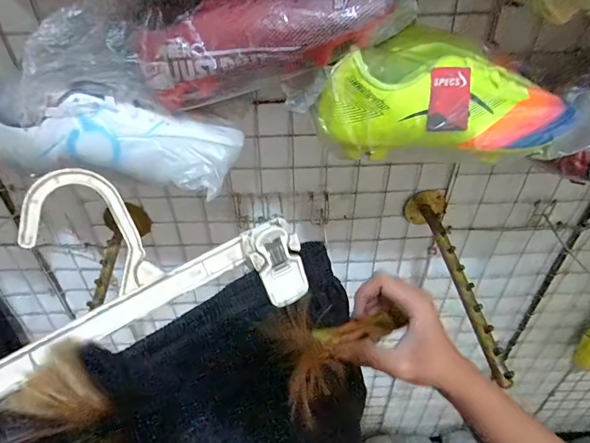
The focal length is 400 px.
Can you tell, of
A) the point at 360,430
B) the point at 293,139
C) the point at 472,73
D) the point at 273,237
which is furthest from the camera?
the point at 360,430

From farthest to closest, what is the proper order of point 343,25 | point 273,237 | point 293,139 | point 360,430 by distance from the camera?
point 360,430 → point 293,139 → point 343,25 → point 273,237

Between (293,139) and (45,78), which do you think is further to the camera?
(293,139)

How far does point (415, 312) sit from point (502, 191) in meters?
0.403

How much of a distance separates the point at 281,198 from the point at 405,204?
21.4cm

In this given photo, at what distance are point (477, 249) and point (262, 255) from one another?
1.901ft

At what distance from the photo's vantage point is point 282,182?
632 millimetres

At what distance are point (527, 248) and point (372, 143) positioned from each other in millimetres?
514

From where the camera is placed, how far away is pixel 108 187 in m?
0.244

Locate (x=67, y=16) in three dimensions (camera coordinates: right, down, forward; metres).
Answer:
(-0.193, -0.174, 0.337)

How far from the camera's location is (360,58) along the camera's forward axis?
0.340m

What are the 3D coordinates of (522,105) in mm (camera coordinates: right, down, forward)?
(216, -110, 384)

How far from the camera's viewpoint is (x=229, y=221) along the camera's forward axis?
0.677 meters

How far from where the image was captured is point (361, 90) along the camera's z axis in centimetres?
35.3

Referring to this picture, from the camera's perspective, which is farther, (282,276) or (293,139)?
(293,139)

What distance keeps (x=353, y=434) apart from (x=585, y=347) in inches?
25.05

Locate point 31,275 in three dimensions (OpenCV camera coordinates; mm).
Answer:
(-501, 103, 748)

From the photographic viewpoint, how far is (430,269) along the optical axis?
770 millimetres

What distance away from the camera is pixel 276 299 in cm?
29.0

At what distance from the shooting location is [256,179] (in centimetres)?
62.7

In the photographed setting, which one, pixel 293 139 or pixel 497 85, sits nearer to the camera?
pixel 497 85

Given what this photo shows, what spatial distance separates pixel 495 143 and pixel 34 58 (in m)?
0.422

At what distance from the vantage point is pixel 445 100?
0.364 metres
